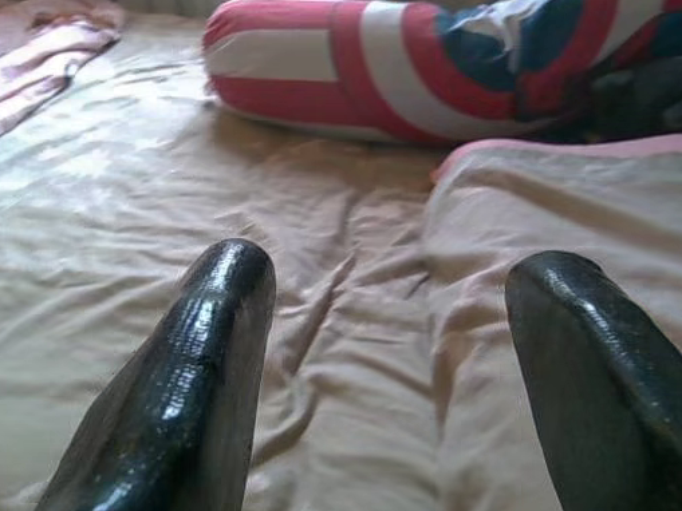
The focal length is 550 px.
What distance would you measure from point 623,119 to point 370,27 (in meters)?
0.373

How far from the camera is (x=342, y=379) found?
0.465m

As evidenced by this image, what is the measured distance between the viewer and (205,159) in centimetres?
81.1

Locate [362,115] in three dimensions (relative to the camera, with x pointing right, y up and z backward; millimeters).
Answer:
(34, 211, -817)

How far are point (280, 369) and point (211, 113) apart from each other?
62.5 centimetres

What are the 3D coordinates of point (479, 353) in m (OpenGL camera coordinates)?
(0.097, -0.068, -0.376)

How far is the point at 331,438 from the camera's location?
1.359 ft

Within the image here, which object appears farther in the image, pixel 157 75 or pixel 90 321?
pixel 157 75

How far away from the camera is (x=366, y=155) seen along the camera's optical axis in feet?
2.741

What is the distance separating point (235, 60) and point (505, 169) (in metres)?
0.490

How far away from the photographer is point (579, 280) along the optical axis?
8.5 cm

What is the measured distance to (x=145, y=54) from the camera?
1.224m

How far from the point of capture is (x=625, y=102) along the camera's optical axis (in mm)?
707

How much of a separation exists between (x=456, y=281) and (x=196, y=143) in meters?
0.538

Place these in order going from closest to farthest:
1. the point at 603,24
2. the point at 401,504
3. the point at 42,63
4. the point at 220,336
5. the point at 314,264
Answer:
1. the point at 220,336
2. the point at 401,504
3. the point at 314,264
4. the point at 603,24
5. the point at 42,63

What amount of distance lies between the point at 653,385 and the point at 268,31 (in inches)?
33.46

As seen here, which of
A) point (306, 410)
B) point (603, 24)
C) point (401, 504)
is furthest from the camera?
point (603, 24)

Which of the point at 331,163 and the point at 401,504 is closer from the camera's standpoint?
the point at 401,504

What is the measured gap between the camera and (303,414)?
1.421ft

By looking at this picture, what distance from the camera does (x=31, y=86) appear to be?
953mm

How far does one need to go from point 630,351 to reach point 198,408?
0.172 feet

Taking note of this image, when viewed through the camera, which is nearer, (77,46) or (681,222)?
(681,222)

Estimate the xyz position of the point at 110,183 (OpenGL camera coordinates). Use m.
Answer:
(-0.307, 0.096, -0.734)
